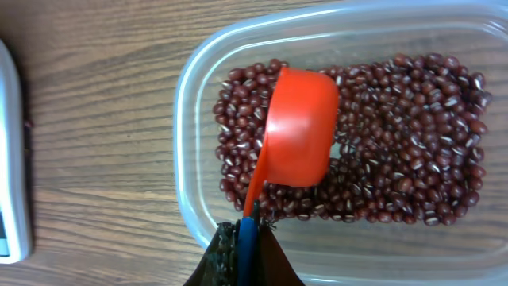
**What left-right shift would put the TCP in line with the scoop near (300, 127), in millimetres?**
21 millimetres right

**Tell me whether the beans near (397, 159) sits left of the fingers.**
nope

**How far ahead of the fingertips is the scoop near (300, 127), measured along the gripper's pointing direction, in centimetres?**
~3.5 centimetres

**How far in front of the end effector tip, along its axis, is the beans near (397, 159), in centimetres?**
~5.5 centimetres

